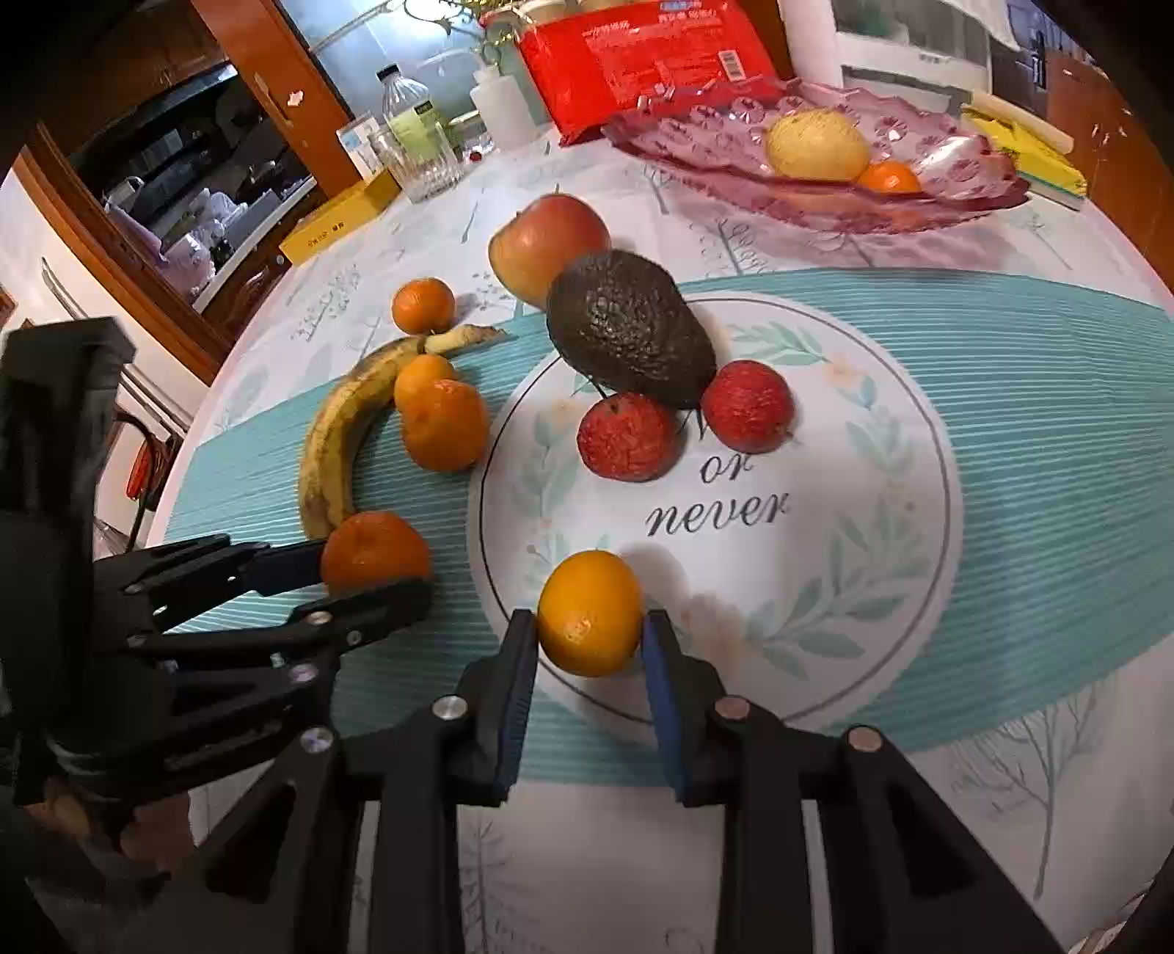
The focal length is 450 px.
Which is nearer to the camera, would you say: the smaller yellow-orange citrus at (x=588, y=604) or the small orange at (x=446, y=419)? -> smaller yellow-orange citrus
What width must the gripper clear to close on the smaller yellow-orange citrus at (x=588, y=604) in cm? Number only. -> 2.8
